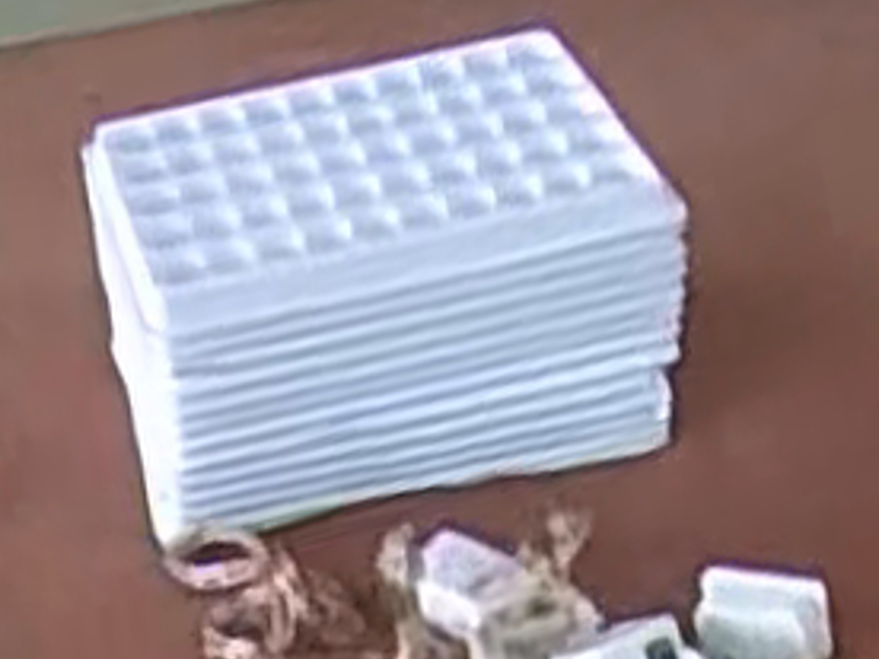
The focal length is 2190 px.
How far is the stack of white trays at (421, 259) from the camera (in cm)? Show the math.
Edge pixels: (110, 339), (686, 221)
Real span: about 14.6 cm
Span in the image = sqrt((686 - 110)^2 + (339 - 221)^2) = 588 px
Distance from the camera = focal length * real span / span in the image = 2190 * 14.6 / 588 = 54.4 cm
